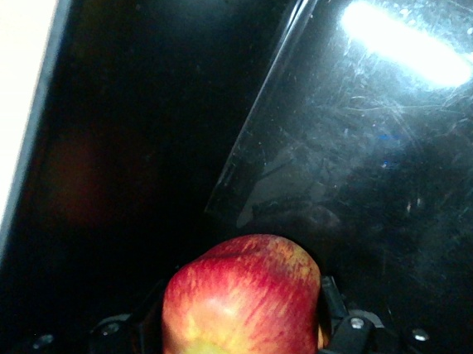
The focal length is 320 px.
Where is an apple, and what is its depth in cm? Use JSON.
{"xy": [242, 303], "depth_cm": 11.1}
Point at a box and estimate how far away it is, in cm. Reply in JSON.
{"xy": [398, 175], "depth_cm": 14.3}
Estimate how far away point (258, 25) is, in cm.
12.9
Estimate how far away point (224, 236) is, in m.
0.178
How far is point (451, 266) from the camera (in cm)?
14.1
